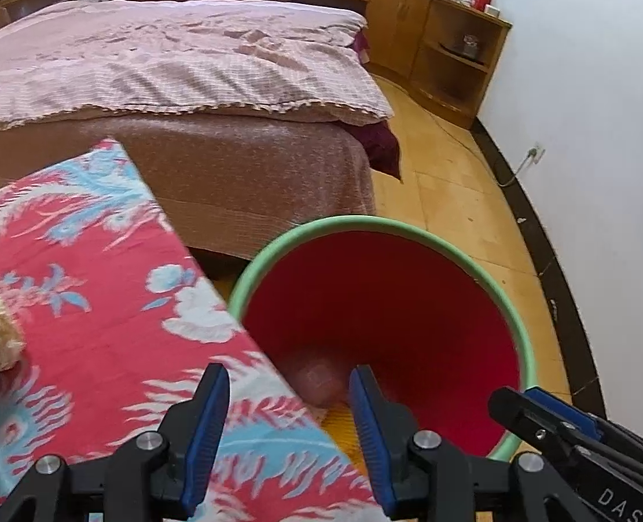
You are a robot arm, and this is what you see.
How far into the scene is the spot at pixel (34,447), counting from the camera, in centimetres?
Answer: Approximately 12.1 cm.
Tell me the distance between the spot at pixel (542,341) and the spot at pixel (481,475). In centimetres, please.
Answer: Approximately 116.8 cm.
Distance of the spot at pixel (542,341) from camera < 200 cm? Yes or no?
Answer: Yes.
